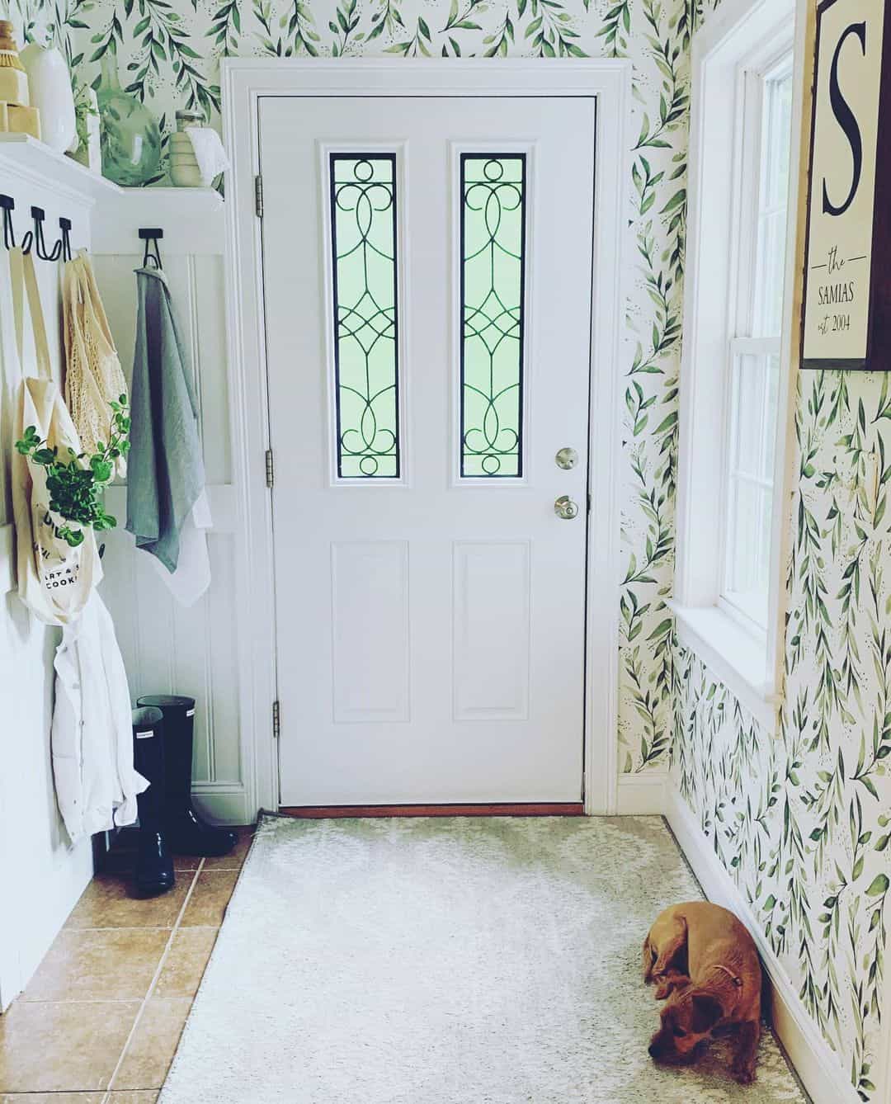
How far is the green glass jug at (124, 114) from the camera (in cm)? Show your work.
Edges: (113, 57), (124, 187)
True span ≈ 33.7 cm
Apparent span = sqrt((124 - 113)^2 + (187 - 57)^2) = 130 px
Focal length ≈ 1130 px
Depth = focal length * true span / apparent span = 1130 * 33.7 / 130 = 292.9 cm
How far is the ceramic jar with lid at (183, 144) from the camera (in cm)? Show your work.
Edges: (183, 110), (186, 188)
True span ≈ 20.0 cm
Apparent span = sqrt((186 - 183)^2 + (188 - 110)^2) = 78 px
Depth = focal length * true span / apparent span = 1130 * 20.0 / 78 = 289.7 cm
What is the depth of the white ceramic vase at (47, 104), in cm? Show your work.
Edges: (41, 46), (63, 154)
True span ≈ 22.4 cm
Apparent span = sqrt((63 - 41)^2 + (154 - 46)^2) = 110 px
Depth = focal length * true span / apparent span = 1130 * 22.4 / 110 = 230.1 cm
